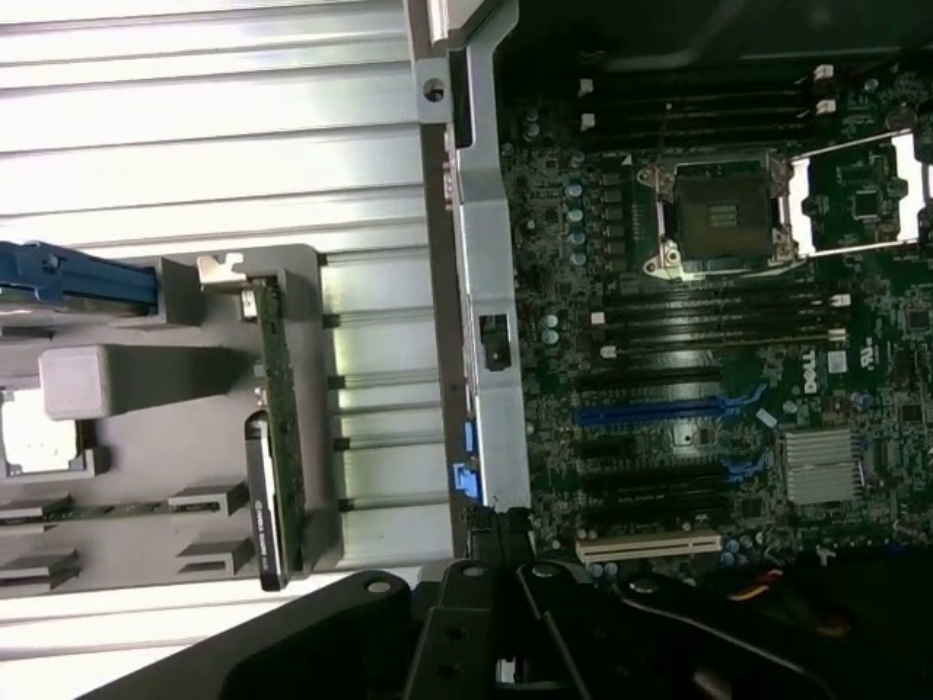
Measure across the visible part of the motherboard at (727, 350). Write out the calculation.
Real size ≈ 30.1 cm
Edge pixels: (714, 76), (739, 567)
Size in pixels = √((739 - 714)² + (567 - 76)²) = 492 px
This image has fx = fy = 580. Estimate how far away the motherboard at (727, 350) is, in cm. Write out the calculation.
Depth = focal length × real size / size in pixels = 580 × 30.1 / 492 = 35.5 cm
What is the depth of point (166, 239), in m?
0.365
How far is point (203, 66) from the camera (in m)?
0.366
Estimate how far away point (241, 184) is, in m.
0.367
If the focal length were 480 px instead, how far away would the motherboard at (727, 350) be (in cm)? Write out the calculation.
Depth = focal length × real size / size in pixels = 480 × 30.1 / 492 = 29.4 cm
